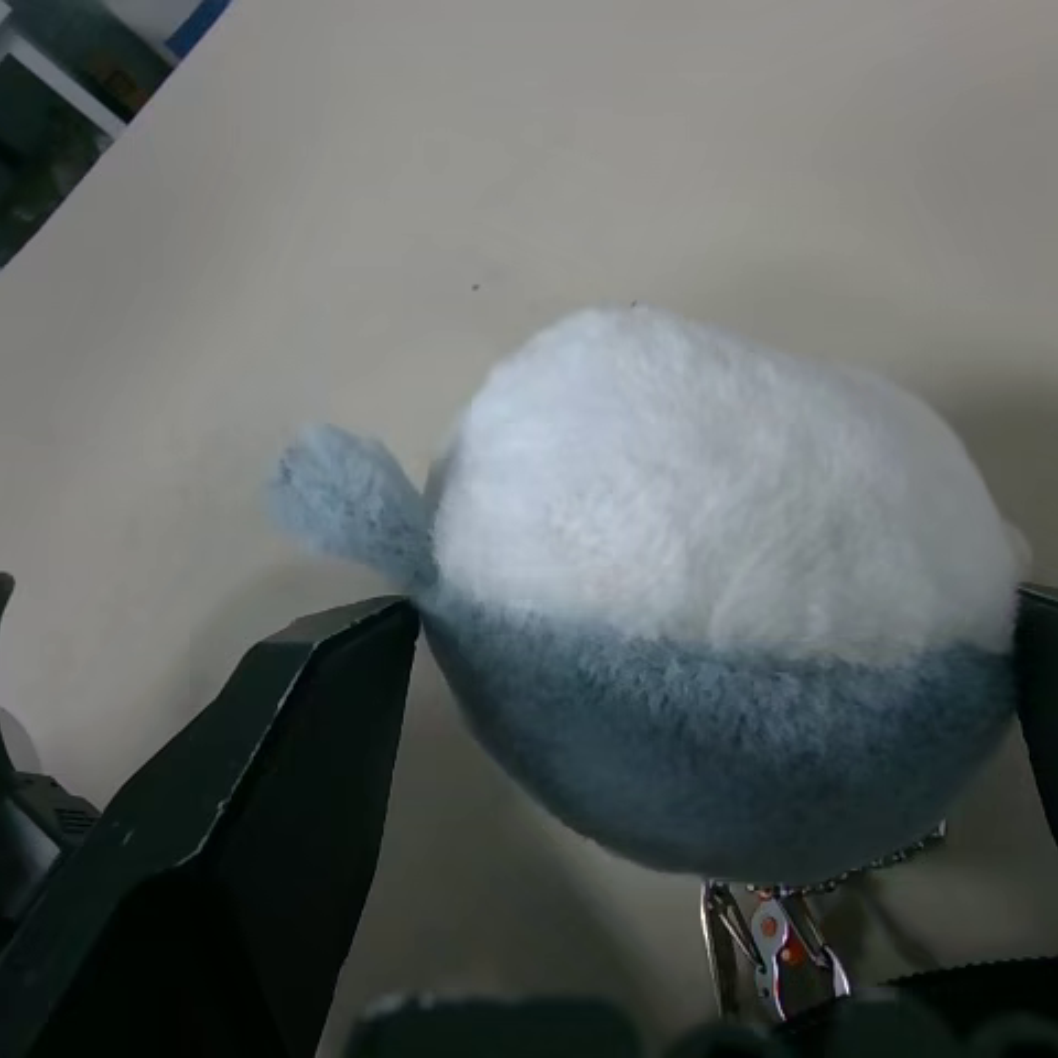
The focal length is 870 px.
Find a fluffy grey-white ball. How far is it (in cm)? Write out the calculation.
Location: (713, 554)
Opposite edges: (511, 356), (933, 830)
Span in the image = sqrt((933 - 511)**2 + (830 - 356)**2) = 635 px
Actual span ~ 6.6 cm
Distance from the camera = focal length * actual span / span in the image = 870 * 6.6 / 635 = 9.0 cm
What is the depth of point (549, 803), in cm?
9.1
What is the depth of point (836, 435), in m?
0.086
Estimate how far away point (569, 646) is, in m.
0.087
